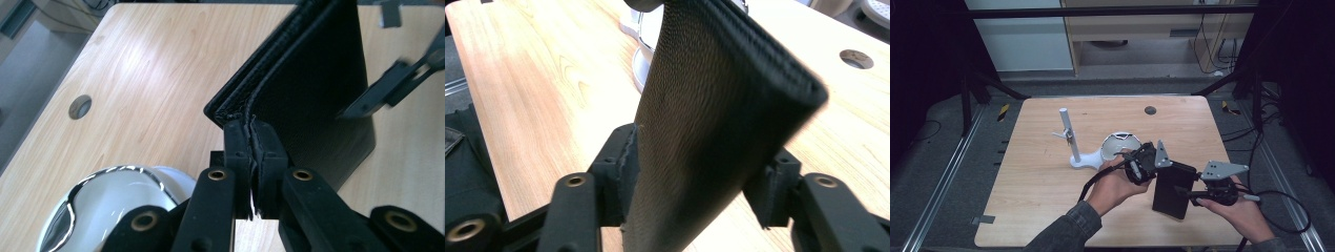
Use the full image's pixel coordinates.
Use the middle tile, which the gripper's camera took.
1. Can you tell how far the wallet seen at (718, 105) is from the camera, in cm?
It's about 7.4 centimeters away.
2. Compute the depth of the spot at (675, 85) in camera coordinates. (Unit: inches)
Approximately 3.9 inches.
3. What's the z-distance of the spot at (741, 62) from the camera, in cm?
6.7 centimeters, roughly.
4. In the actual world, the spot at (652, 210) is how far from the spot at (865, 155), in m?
About 0.272 meters.
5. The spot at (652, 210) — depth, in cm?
About 12.1 centimeters.
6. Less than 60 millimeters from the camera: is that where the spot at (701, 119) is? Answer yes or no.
No.
